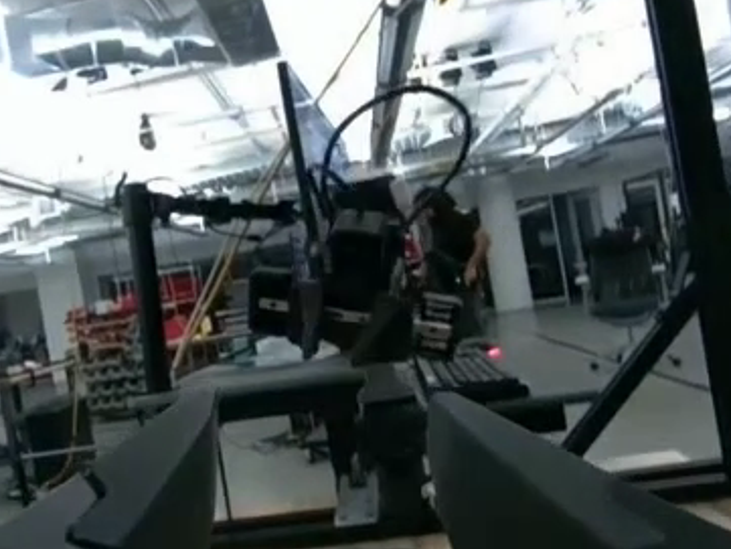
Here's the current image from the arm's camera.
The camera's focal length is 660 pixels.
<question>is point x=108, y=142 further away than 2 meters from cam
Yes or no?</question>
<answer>yes</answer>
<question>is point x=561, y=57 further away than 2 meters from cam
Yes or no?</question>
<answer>yes</answer>
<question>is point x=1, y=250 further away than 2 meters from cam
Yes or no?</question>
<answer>yes</answer>
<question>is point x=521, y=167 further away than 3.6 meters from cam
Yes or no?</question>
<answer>yes</answer>
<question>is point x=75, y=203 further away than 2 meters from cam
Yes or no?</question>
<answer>yes</answer>
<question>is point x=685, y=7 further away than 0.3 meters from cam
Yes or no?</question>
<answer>yes</answer>
